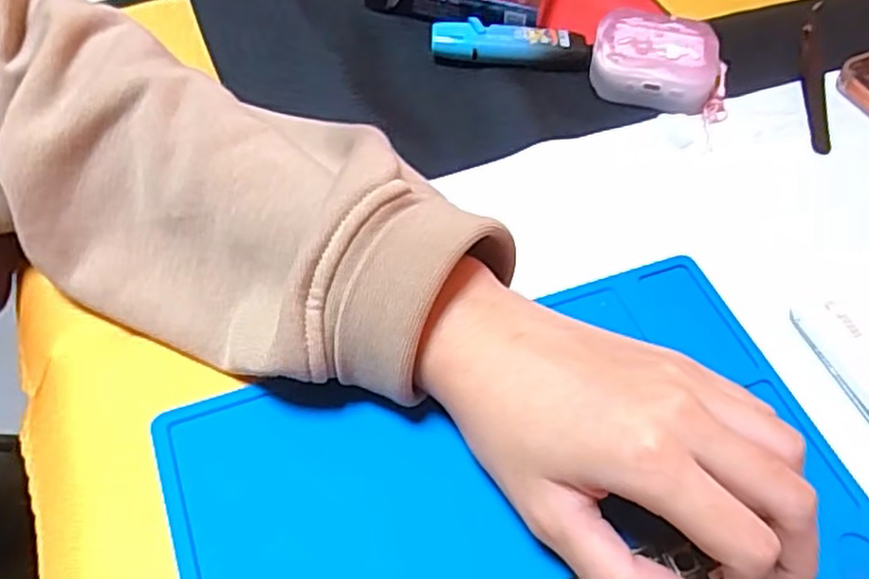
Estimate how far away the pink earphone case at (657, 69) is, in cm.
36.9
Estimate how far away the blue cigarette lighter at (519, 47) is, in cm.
38.0
